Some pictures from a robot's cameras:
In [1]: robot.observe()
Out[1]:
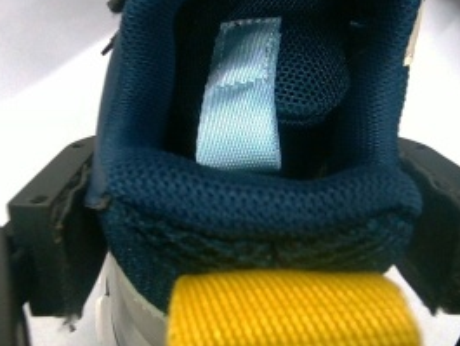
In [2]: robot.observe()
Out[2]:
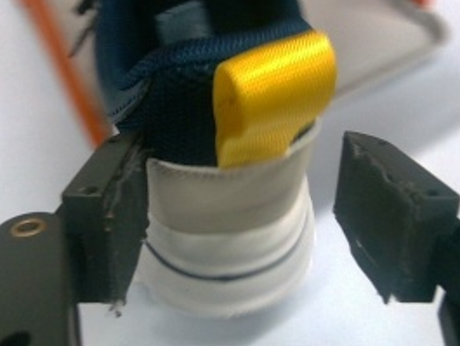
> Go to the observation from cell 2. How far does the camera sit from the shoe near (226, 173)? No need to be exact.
11 cm.
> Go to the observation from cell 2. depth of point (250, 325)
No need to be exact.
17 cm.
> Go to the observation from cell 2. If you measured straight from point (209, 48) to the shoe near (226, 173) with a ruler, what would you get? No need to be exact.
4 cm.
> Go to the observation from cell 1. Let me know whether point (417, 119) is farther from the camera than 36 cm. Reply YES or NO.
NO.
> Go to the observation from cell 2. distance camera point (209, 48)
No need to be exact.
10 cm.
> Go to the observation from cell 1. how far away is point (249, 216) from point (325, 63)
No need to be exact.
3 cm.
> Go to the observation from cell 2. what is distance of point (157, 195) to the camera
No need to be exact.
12 cm.
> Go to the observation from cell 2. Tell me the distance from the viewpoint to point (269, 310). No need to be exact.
17 cm.
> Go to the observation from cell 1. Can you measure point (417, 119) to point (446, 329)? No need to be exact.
9 cm.
